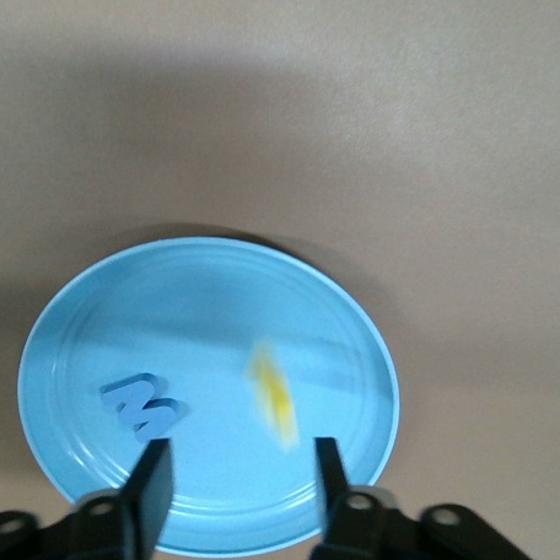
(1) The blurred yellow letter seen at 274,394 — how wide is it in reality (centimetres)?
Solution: Somewhere near 1.9 cm.
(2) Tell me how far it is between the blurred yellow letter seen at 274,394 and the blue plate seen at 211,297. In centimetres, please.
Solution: About 6.7 cm, straight-line.
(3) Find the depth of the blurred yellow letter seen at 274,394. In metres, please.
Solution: That's 0.265 m.
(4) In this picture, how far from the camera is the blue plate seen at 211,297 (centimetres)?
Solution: 24.4 cm.
